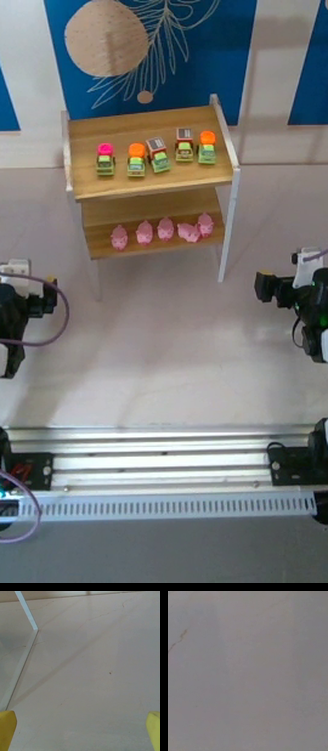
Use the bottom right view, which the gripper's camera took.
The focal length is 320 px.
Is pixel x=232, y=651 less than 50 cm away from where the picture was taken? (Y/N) Y
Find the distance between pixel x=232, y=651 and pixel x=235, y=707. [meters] 0.054
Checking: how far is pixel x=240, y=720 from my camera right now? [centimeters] 19.6
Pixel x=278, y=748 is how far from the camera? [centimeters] 18.2
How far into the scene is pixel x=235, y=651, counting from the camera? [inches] 9.5
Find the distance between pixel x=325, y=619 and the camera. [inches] 10.2
